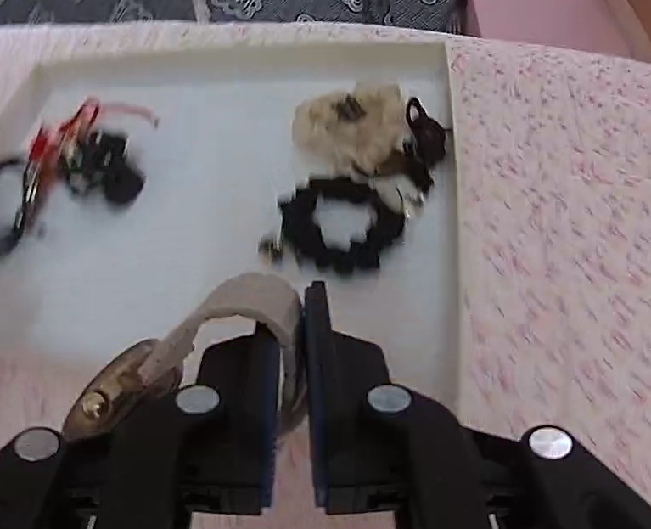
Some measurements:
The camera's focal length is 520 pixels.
What's the camera depth reading for the point at (92, 42)? In centimeters, please.
=> 42.6cm.
What's the camera depth reading for the point at (490, 344)? In centimeters, please.
=> 24.6cm.
What's the camera depth reading for the point at (283, 26)? In centimeters, please.
=> 39.5cm.
What's the camera depth reading for the point at (35, 76)? In centimeters, please.
=> 36.2cm.
What's the camera depth reading for the point at (212, 180)? In centimeters, please.
=> 31.6cm.
What's the camera depth reading for the point at (331, 357)? In centimeters, please.
=> 9.6cm.
camera to the point at (214, 203) distance pls
In centimeters, please.
=> 30.7cm.
how far the point at (35, 76) from the point at (490, 344)
In centimeters, please.
=> 38.8cm.
